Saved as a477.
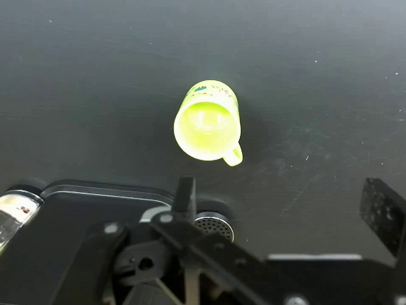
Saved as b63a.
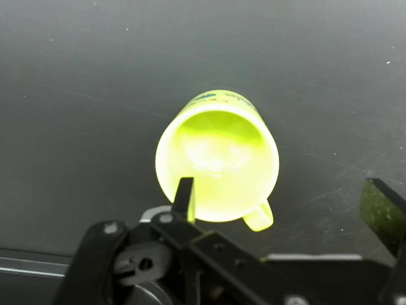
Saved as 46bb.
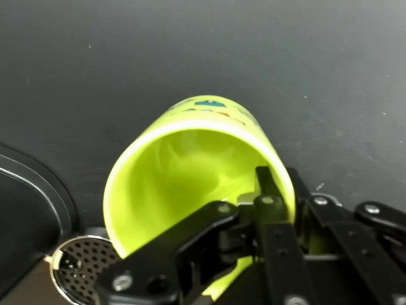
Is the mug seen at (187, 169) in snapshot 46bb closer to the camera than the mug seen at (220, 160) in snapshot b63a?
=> yes
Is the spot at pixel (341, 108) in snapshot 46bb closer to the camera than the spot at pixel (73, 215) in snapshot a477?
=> yes
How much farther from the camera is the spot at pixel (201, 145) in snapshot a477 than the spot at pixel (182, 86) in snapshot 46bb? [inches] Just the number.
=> 6.7
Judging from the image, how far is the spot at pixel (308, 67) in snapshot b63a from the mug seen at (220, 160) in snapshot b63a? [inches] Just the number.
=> 4.7
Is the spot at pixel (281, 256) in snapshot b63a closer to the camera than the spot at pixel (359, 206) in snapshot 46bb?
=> no
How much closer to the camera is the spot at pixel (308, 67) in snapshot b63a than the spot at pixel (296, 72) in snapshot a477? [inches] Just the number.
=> 6.7
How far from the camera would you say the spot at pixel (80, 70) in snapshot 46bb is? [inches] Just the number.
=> 10.7
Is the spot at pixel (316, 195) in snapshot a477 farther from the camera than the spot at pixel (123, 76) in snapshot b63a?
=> yes
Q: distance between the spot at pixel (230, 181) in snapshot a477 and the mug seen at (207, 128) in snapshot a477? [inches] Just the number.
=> 4.5
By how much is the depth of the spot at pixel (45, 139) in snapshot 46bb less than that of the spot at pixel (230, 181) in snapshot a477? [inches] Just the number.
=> 9.7
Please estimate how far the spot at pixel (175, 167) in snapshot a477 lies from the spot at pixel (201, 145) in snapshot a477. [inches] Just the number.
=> 4.8
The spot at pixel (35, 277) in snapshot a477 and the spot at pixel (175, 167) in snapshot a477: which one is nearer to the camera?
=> spot at pixel (35, 277) in snapshot a477
